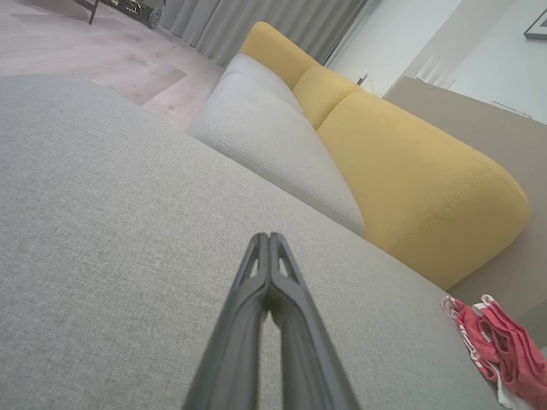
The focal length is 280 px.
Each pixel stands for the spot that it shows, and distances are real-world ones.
A straight line from pixel (348, 58) to pixel (221, 21) would be 154.9 centimetres long.
The camera sees pixel (348, 58) at a depth of 282.5 centimetres.
The distance between the lens and pixel (98, 235) is 21.3 centimetres.
The range from the camera to pixel (89, 340) is 16.1 centimetres.
